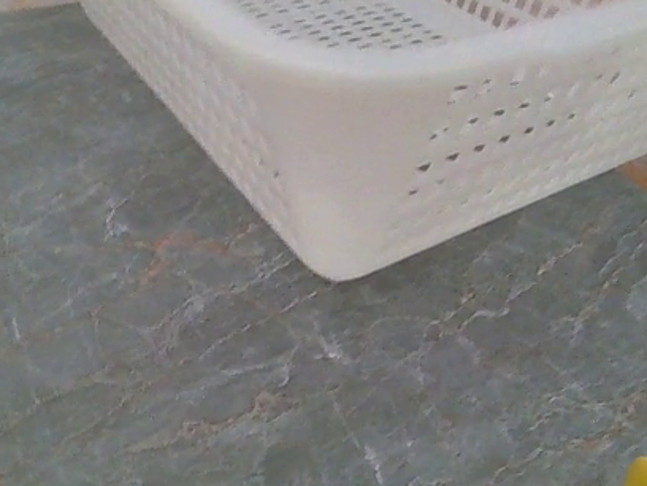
From the camera, how far is the spot at (165, 107) in cm?
Answer: 31.4 centimeters
For the log: distance between the spot at (276, 119) and the spot at (405, 72) in cm?
Answer: 3.7 centimeters
Calculate the distance from the spot at (294, 148) to the spot at (165, 107). (in cm)
Answer: 17.8 centimeters
From where this photo was taken, how far away is the spot at (405, 72) in cm?
Answer: 12.7 centimeters
